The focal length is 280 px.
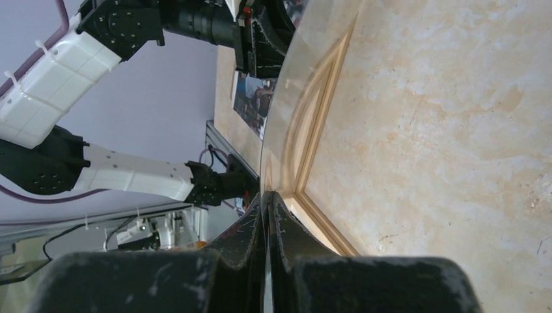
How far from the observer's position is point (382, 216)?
0.337 m

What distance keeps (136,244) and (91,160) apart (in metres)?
1.202

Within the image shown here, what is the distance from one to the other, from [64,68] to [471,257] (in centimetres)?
47.5

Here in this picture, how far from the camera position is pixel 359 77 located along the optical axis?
345mm

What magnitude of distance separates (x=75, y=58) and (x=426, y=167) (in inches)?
16.01

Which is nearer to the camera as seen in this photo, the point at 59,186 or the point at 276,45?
the point at 276,45

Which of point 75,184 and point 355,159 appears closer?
point 355,159

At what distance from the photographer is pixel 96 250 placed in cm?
89.8

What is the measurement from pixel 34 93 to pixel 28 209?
0.619 meters

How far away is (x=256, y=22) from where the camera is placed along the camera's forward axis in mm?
310

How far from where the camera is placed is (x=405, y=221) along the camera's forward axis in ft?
1.017

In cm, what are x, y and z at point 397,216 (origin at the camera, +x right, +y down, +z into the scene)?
(13.8, 6.6, 31.8)

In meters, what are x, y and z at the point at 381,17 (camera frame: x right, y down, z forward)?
(0.116, -0.155, 0.308)

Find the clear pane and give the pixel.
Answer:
(293, 117)

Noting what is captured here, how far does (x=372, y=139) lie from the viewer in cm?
33.8

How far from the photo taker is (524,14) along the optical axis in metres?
0.205

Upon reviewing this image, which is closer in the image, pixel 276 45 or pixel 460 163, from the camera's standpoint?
pixel 460 163

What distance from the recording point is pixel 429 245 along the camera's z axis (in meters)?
0.288
